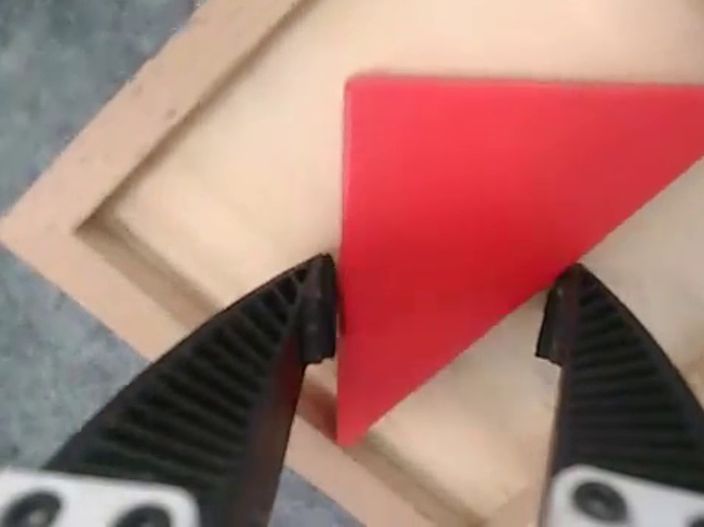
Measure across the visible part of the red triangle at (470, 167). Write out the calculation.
True size ≈ 4.7 cm
Opposite edges: (398, 79), (556, 273)
Apparent size = √((556 − 398)² + (273 − 79)²) = 250 px
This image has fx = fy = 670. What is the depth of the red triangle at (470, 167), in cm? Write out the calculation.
Distance from the camera = focal length × true size ÷ apparent size = 670 × 4.7 ÷ 250 = 12.6 cm
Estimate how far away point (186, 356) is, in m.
0.097
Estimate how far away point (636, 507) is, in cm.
7.1
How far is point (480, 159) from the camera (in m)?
0.121
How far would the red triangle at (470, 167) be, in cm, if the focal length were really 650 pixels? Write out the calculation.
Distance from the camera = focal length × true size ÷ apparent size = 650 × 4.7 ÷ 250 = 12.2 cm
